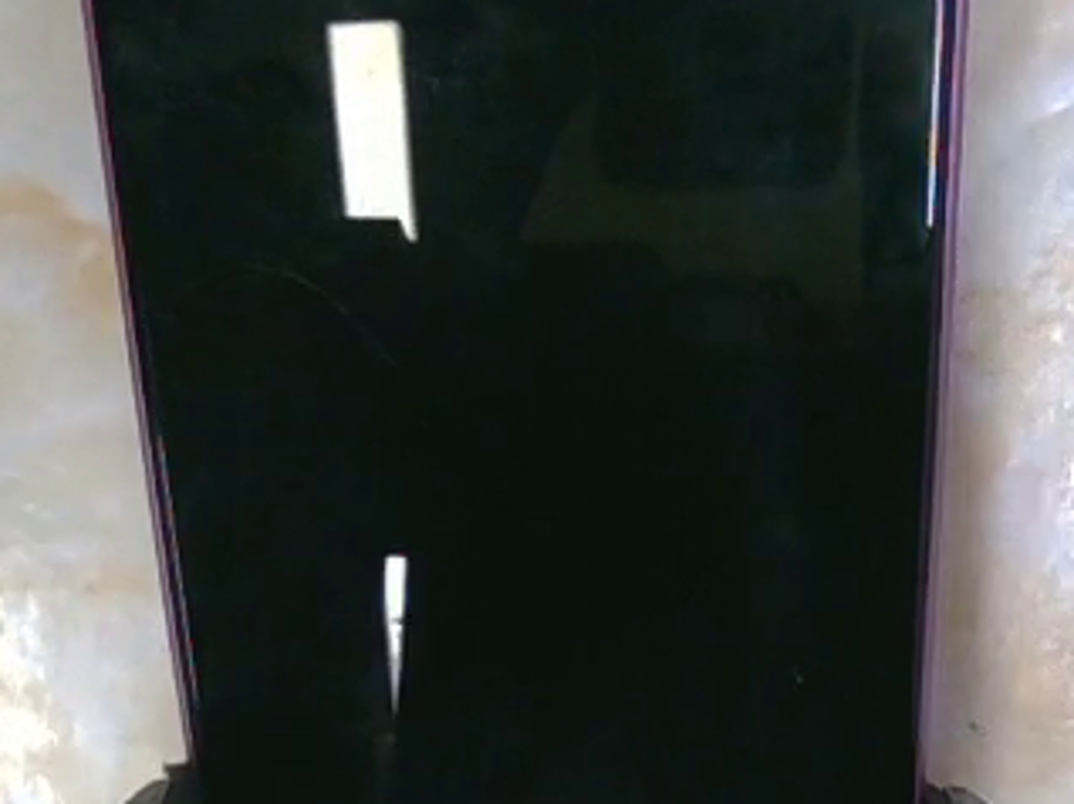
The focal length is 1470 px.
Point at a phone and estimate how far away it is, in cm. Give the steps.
Pixel: (518, 474)
Edges: (160, 518), (930, 518)
Apparent span = 930 - 160 = 770 px
Real span ~ 7.1 cm
Distance from the camera = focal length * real span / apparent span = 1470 * 7.1 / 770 = 13.6 cm
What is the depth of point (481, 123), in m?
0.124
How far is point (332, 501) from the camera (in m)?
0.136
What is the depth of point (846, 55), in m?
0.121
